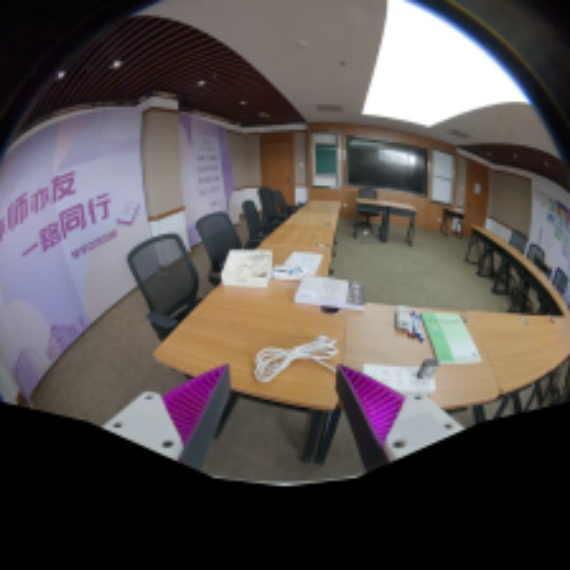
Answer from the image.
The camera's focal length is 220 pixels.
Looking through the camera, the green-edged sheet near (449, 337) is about 0.63m away.
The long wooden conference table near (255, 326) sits 0.76m from the camera.
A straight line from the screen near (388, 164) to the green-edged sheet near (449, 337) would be 5.59m long.
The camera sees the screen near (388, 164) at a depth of 4.67m.
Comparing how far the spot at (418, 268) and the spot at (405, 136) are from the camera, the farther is the spot at (405, 136).
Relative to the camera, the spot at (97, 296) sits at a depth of 1.82m.
